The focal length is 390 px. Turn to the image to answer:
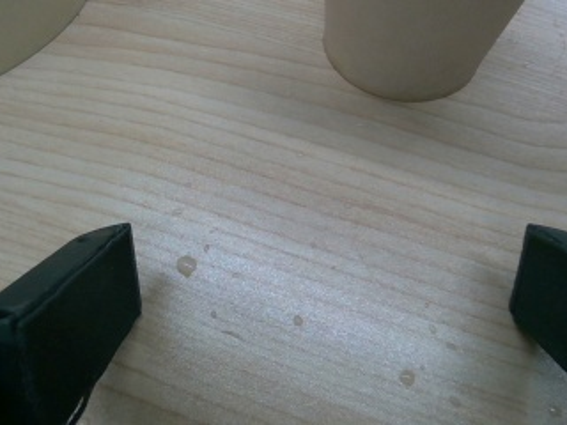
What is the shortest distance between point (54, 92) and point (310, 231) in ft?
0.328

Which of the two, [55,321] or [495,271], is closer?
[55,321]

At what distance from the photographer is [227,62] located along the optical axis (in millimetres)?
136

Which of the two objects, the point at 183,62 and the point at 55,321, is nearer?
the point at 55,321

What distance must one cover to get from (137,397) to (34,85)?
11.0cm

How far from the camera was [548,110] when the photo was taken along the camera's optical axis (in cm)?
12.5

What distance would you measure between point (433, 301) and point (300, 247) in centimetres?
3.7

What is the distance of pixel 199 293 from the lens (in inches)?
3.95

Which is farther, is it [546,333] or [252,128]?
[252,128]

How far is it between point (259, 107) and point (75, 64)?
0.069 meters

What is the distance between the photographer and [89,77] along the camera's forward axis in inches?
5.27

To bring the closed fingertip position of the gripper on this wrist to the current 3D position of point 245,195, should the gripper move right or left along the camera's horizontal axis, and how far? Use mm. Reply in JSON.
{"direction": "left", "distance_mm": 22}

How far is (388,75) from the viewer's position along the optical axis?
0.119m

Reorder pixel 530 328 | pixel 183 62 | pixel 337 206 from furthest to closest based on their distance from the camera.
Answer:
pixel 183 62, pixel 337 206, pixel 530 328

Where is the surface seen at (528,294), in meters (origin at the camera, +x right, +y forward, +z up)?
(0.053, 0.081, -0.018)

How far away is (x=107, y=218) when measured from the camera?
0.361 feet

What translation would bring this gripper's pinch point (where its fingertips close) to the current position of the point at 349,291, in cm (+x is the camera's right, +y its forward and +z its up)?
(0.7, -1.2, -1.2)

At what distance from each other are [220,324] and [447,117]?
0.311ft

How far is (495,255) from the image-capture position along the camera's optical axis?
103mm

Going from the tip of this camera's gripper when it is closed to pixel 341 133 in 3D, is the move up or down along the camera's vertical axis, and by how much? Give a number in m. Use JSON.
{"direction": "up", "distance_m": 0.033}

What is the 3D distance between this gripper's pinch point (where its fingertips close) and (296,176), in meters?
0.021

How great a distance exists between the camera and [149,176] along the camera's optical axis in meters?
0.116

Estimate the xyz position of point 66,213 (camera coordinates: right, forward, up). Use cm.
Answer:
(-6.2, 11.1, 0.0)

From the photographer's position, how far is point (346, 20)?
113 millimetres

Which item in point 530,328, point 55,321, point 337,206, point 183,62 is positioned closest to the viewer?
point 55,321

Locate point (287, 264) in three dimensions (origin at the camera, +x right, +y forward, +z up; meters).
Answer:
(0.001, 0.103, -0.014)

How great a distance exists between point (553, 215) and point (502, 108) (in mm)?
39
